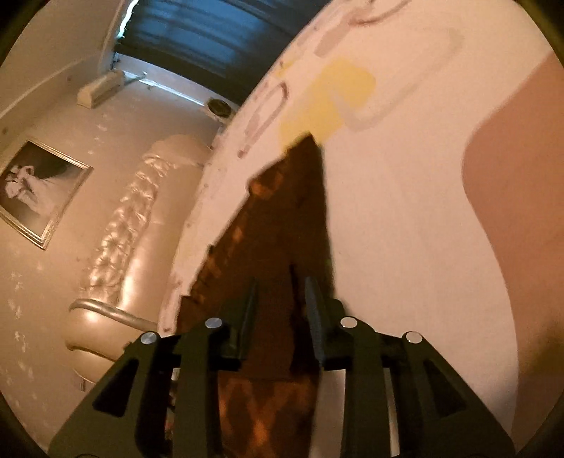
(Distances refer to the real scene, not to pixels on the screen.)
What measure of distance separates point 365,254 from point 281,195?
0.129 meters

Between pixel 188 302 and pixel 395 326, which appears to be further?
pixel 188 302

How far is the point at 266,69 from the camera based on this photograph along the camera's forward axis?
7.332 ft

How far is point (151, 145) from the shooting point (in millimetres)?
1747

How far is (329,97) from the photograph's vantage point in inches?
9.94

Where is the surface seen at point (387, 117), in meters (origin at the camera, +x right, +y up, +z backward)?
(0.088, 0.092, -0.148)

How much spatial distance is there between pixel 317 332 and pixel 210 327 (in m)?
0.041

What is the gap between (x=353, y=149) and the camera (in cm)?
17.5

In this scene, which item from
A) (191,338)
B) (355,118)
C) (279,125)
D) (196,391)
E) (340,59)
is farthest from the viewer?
(279,125)

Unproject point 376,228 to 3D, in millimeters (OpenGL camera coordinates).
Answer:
(60, 0, -128)

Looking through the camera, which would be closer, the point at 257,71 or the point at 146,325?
the point at 146,325

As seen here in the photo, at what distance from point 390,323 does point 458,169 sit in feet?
0.297

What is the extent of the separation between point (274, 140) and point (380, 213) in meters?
0.301

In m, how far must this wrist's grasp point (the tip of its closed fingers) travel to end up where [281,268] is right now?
0.054

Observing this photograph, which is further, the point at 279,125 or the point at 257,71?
the point at 257,71

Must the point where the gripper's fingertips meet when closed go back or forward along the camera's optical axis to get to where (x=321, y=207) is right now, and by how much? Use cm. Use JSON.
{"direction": "forward", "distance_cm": 4.9}

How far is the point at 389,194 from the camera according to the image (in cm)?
12.7

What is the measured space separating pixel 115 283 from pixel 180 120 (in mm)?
2018

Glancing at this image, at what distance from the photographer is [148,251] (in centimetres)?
109.5

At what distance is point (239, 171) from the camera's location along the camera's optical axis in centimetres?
52.4

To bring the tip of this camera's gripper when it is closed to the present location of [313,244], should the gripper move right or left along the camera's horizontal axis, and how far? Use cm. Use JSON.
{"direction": "right", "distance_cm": 2.3}

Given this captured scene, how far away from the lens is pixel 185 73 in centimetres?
219.7

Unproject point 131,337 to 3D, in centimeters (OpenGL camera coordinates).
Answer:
(-73.6, -53.6, -77.8)

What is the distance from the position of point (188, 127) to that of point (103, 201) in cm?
131.4

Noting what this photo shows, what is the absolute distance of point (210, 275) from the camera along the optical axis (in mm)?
369

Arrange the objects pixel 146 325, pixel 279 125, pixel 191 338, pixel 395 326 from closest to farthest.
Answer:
pixel 191 338 → pixel 395 326 → pixel 279 125 → pixel 146 325

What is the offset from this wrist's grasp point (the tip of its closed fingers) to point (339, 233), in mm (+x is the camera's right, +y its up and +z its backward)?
(41, 33, -26)
